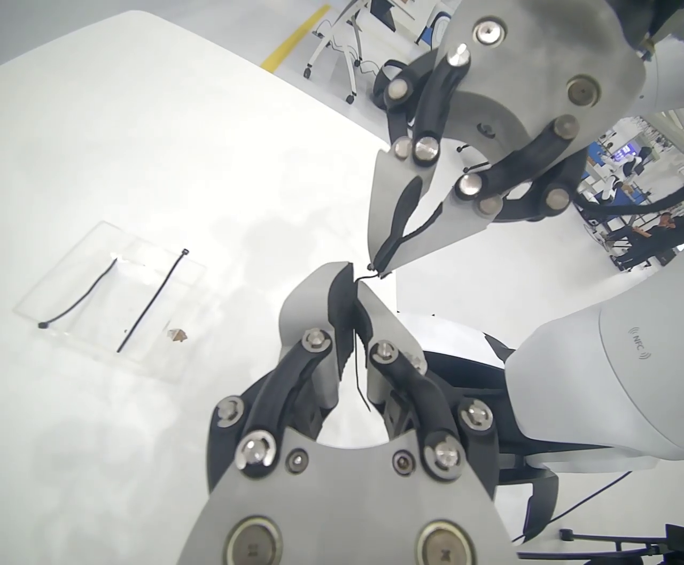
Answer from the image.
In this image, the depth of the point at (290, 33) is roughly 2146 millimetres.
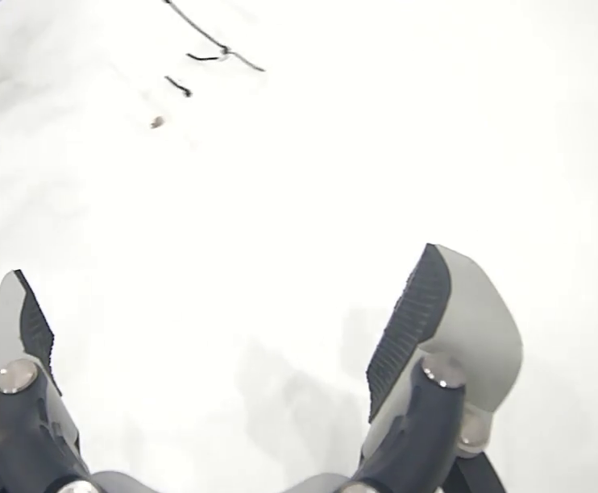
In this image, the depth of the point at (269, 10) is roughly 316 millimetres.
